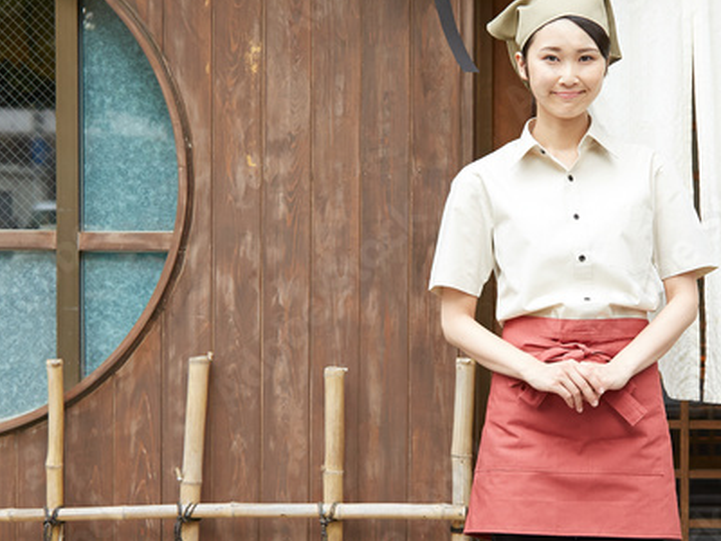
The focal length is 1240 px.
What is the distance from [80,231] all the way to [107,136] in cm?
31

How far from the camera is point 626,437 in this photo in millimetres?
2952

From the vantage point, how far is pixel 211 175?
12.7ft

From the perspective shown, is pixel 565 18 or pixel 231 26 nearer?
pixel 565 18

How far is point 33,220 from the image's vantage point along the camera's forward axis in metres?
4.03

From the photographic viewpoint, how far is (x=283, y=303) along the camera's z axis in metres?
3.83

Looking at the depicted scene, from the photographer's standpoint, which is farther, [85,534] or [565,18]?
[85,534]

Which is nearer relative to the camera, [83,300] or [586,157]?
[586,157]

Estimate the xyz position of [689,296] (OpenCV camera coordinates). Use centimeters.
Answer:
(82, 7, 302)

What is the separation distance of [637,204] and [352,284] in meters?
1.08

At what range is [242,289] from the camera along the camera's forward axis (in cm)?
385

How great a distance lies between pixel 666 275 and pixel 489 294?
87cm

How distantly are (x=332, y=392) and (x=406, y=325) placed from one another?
0.31 meters

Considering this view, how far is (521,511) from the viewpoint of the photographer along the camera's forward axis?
9.70 ft

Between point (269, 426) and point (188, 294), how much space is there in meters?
0.47

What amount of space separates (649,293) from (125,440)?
5.66 ft

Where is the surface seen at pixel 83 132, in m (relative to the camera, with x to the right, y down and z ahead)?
(-0.86, -0.43, 4.01)

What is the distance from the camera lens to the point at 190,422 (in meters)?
3.76

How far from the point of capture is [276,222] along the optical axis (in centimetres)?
383

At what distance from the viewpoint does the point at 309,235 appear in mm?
3821

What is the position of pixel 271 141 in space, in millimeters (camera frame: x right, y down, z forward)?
(-265, -390, 3834)
